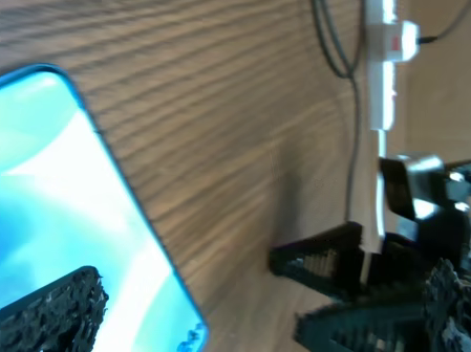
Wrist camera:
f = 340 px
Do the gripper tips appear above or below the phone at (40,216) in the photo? below
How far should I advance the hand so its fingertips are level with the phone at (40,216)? 0.016 meters
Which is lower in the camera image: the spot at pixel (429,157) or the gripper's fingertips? the gripper's fingertips
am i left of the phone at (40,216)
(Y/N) N
